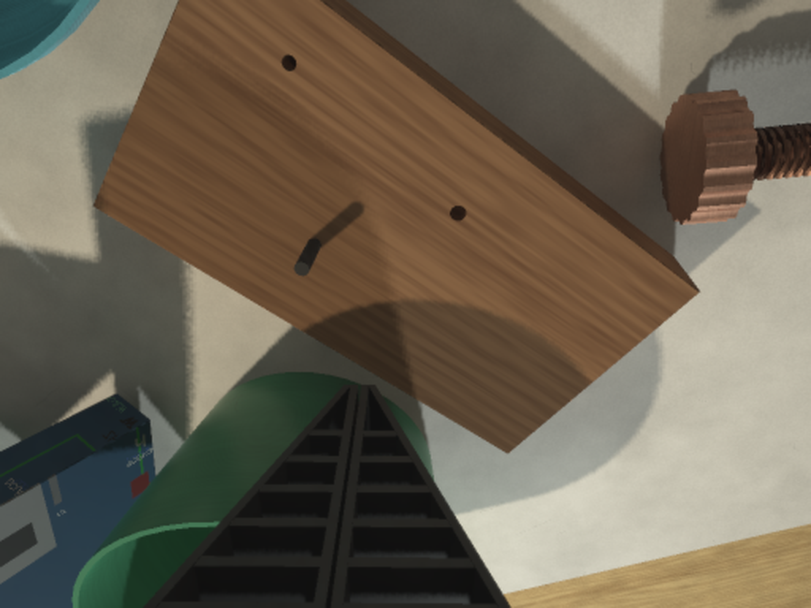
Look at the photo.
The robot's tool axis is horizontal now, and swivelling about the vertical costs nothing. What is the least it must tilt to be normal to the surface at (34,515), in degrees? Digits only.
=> 30
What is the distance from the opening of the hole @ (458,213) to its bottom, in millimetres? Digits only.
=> 4
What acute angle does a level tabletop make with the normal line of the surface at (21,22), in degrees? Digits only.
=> 46
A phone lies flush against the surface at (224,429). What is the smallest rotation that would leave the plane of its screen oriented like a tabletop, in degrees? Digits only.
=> 82
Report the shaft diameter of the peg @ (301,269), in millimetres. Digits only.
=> 5
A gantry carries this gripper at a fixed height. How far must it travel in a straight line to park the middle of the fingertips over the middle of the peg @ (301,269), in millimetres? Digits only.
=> 27
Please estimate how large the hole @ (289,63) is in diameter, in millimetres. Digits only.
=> 4
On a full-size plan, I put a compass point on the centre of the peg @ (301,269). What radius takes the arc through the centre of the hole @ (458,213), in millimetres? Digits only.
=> 49
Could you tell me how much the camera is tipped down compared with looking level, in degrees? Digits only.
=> 59
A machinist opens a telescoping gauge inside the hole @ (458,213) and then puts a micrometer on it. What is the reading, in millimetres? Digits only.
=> 5
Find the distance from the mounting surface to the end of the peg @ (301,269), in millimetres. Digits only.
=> 18
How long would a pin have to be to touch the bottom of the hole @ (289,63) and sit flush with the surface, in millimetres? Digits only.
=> 8
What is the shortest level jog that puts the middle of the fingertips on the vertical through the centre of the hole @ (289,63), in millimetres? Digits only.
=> 67
